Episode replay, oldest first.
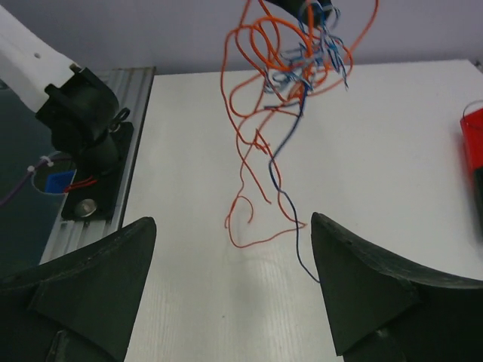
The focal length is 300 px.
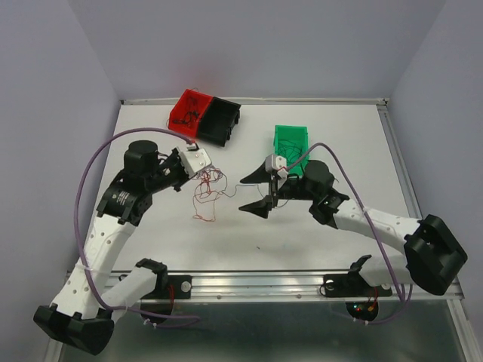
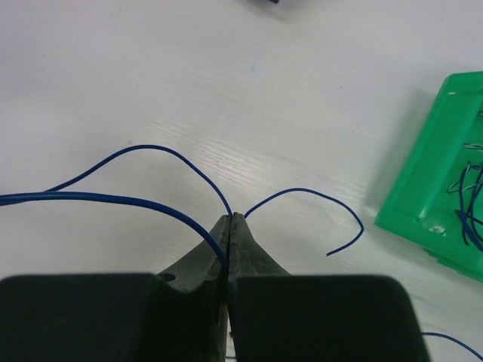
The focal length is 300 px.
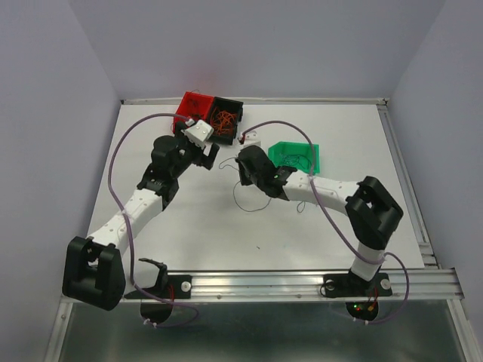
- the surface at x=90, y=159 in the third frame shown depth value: 26.4cm
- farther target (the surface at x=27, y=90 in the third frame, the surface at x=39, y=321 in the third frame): The surface at x=27, y=90 in the third frame
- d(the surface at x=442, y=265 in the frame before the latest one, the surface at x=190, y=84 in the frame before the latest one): 25.0cm
